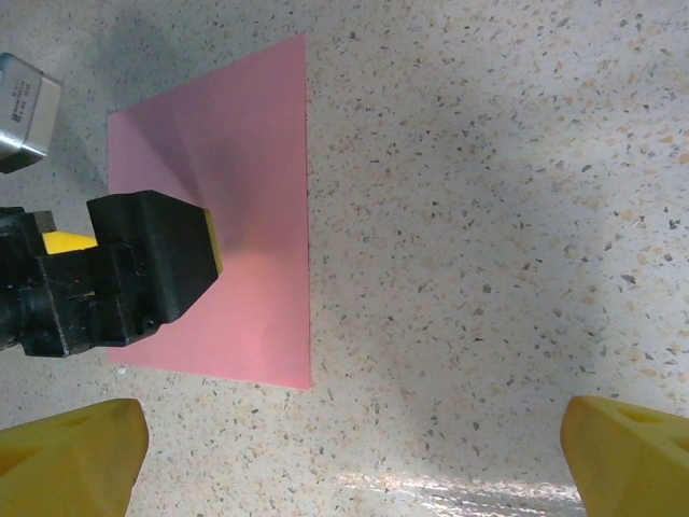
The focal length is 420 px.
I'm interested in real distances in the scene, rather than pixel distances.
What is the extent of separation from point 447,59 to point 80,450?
0.19 m

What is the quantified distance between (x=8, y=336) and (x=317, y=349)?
0.13 m

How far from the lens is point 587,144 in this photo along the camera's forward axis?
15.9cm

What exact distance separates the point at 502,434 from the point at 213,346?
17.3 cm

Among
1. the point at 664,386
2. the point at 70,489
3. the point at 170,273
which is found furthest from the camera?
the point at 170,273

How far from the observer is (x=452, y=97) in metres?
0.19

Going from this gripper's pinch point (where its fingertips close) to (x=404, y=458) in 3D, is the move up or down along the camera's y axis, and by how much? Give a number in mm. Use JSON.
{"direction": "down", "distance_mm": 55}

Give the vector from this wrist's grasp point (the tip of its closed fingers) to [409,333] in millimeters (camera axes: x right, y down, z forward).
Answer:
(28, -2, 101)

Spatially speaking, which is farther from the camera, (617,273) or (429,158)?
(429,158)

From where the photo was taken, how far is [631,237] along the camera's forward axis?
0.493 ft

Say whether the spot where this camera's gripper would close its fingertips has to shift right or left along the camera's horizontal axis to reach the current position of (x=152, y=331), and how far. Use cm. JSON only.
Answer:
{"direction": "left", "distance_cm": 8.7}

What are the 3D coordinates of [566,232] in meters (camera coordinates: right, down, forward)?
(0.085, -0.012, 0.161)

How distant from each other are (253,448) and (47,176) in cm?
32.5

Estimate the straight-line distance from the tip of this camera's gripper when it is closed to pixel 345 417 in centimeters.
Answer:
12.4

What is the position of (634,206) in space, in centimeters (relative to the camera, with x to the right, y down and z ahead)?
(10.4, -2.0, 15.0)

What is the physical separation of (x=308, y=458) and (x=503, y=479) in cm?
9.9

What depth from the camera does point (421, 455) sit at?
0.19 metres

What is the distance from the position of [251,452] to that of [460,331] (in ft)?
0.47

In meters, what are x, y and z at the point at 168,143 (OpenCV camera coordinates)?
(-0.124, -0.083, 0.293)

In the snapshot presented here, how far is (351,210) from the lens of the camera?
0.696ft

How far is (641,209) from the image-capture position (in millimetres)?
149

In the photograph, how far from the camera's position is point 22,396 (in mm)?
397

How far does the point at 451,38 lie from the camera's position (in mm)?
188

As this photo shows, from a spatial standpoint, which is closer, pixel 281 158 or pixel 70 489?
pixel 70 489

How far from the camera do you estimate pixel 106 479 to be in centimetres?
8.1

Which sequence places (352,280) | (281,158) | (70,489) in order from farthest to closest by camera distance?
(281,158), (352,280), (70,489)
